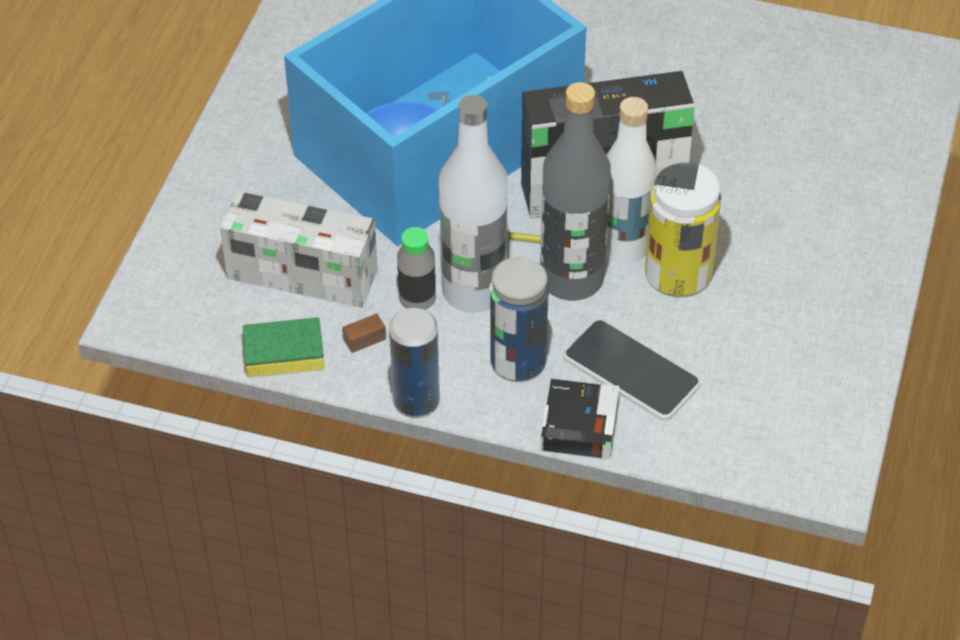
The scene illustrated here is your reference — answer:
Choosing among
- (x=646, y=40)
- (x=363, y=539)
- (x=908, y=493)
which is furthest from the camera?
(x=908, y=493)

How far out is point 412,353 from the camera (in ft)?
7.492

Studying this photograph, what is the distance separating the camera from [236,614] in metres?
2.098

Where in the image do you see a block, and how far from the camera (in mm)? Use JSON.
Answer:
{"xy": [364, 333], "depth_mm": 2421}

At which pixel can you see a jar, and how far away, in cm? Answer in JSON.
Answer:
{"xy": [682, 229], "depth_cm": 239.2}

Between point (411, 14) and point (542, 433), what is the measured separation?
589 mm

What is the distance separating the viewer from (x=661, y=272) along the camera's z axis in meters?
2.460

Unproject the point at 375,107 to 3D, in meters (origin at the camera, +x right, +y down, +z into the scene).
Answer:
(-0.131, -0.266, 2.669)

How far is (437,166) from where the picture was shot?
8.175 ft

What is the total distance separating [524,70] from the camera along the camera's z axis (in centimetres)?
249.6

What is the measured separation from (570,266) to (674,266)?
0.120m

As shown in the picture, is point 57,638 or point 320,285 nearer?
point 57,638

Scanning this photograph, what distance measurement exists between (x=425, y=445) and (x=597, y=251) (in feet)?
3.034

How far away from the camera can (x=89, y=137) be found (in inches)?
146.12

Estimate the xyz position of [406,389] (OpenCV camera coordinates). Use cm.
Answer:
(-8.1, 7.6, 233.5)

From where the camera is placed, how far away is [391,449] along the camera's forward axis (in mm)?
3283

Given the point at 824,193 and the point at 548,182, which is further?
the point at 824,193

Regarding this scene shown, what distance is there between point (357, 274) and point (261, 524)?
21.15 inches

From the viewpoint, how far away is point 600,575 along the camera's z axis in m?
1.853
